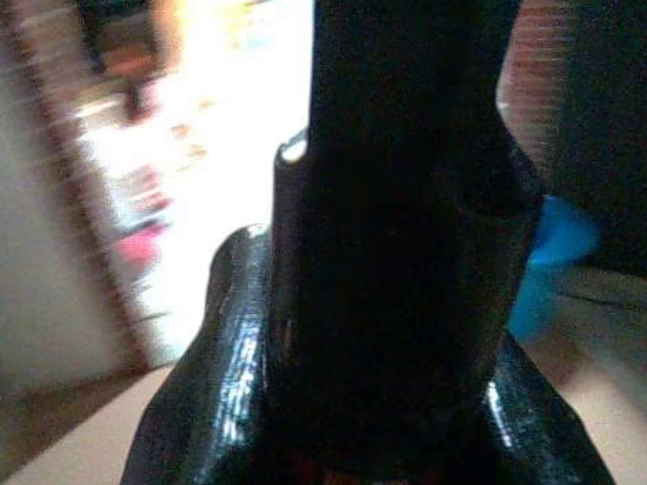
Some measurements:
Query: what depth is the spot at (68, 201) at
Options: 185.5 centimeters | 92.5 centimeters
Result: 92.5 centimeters
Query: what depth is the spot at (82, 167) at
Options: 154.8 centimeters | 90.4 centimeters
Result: 90.4 centimeters
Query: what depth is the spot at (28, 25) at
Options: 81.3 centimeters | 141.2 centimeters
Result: 81.3 centimeters
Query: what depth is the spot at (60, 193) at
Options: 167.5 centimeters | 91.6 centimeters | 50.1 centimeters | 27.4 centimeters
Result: 91.6 centimeters
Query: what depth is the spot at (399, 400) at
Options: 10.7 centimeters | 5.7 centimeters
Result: 5.7 centimeters
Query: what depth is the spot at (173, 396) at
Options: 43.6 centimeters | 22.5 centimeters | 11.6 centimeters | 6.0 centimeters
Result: 6.0 centimeters
